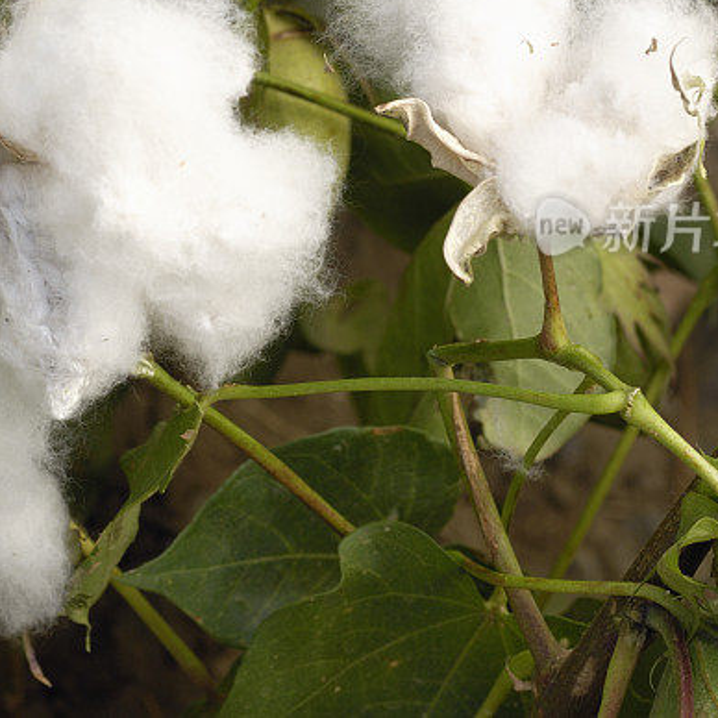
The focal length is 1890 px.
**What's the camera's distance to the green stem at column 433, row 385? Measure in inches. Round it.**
13

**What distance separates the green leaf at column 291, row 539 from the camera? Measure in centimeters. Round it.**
38

